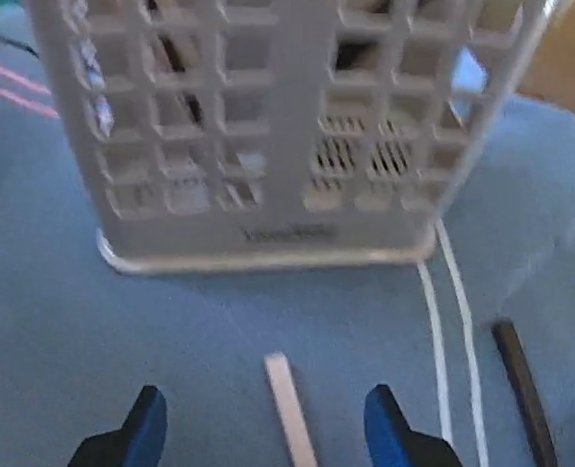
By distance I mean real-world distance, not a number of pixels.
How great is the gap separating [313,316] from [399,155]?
0.064 m

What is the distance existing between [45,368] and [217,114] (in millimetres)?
99

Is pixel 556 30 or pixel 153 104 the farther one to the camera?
pixel 556 30

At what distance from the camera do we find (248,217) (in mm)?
164

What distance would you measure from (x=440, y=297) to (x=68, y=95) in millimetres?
149

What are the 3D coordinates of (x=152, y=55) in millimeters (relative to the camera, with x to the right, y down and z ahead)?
(-35, -47, 113)

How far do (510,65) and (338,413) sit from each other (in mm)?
120

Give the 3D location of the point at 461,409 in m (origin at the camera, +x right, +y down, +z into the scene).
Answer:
(0.062, 0.060, 0.148)

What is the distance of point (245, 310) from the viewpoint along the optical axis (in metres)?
0.163

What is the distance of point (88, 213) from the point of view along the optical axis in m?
0.180

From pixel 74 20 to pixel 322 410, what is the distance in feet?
0.441

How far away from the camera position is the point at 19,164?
0.188 m

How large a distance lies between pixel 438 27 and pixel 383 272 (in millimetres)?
99

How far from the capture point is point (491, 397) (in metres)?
0.152

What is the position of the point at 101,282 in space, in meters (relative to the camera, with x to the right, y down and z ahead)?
(-0.068, 0.017, 0.161)

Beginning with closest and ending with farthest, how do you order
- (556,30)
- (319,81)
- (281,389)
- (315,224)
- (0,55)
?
1. (319,81)
2. (281,389)
3. (315,224)
4. (0,55)
5. (556,30)

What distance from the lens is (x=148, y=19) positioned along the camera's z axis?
0.339 ft

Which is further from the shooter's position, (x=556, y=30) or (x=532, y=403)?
(x=556, y=30)

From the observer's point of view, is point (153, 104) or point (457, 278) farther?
point (457, 278)

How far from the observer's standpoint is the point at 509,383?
0.156 metres

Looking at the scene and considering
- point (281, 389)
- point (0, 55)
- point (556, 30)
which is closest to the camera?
point (281, 389)

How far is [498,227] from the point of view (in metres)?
0.201

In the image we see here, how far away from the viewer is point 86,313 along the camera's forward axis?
15.2 centimetres
